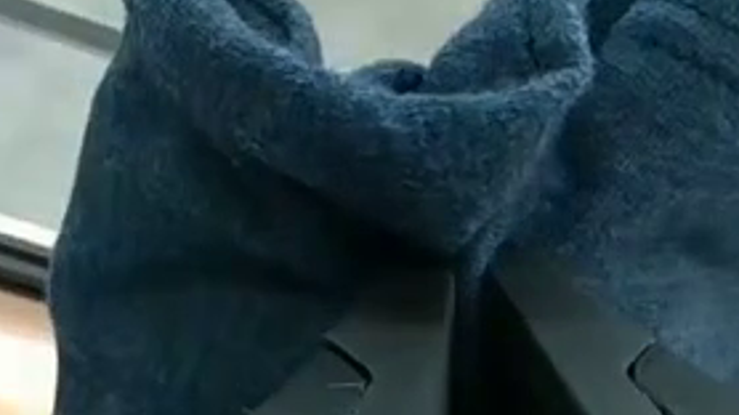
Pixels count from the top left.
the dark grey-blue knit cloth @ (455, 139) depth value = 96 mm
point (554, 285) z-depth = 88 mm
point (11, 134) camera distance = 1567 mm
